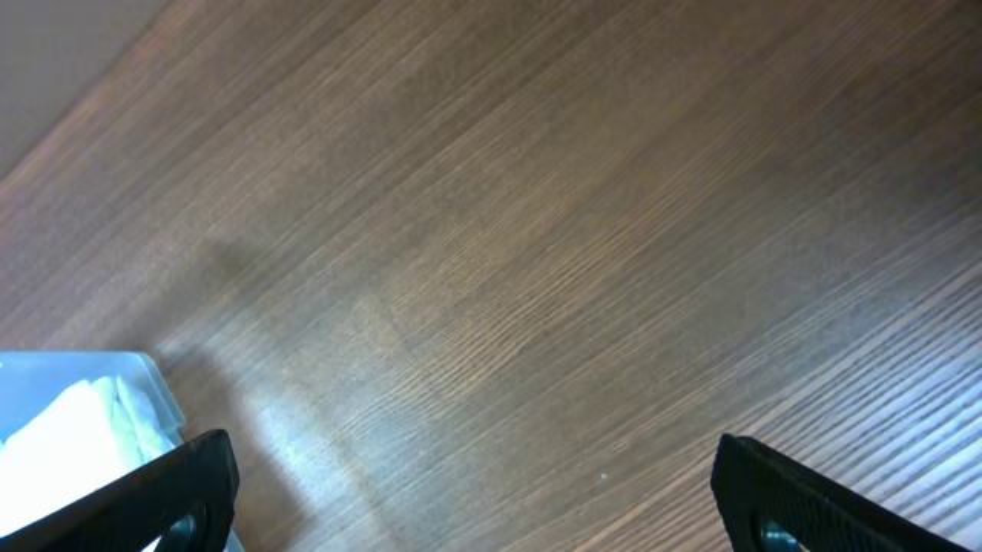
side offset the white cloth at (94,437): Left by 0.256 meters
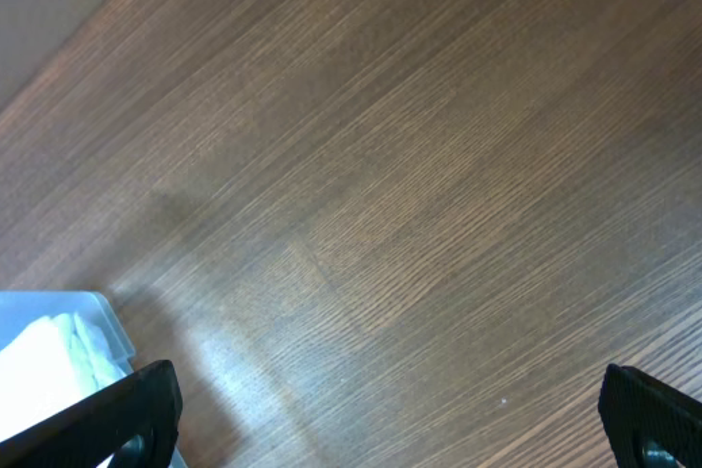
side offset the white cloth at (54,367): Left by 0.256 meters
